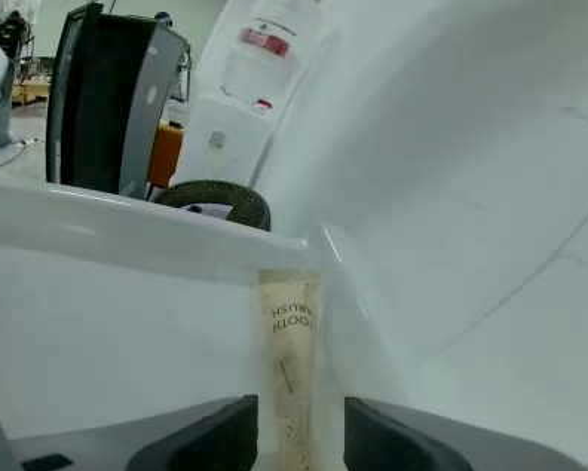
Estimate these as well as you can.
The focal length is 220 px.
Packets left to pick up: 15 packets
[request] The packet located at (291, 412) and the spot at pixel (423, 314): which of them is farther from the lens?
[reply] The spot at pixel (423, 314).
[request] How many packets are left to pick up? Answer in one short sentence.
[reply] There are 15 packets left to pick up.
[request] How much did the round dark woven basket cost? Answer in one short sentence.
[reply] I can't tell its price from the photo.
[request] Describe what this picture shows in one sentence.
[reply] Two dark gripper fingers are near a tan paper toothbrush packet on a glossy white surface, with a clear bottle, a dark woven basket and a dark boxy object in the background.
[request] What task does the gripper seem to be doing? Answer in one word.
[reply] Grasping
